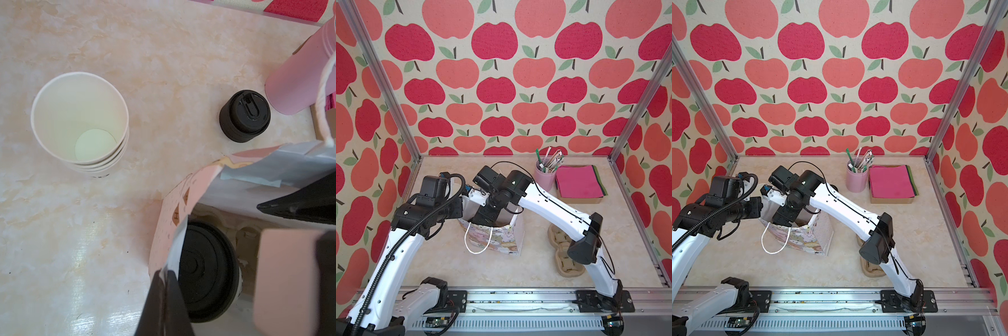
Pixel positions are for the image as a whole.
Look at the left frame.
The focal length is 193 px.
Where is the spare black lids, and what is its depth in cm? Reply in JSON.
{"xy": [245, 117], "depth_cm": 35.9}
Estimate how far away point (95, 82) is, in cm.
20.1
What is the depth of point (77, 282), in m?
0.294
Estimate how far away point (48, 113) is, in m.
0.198
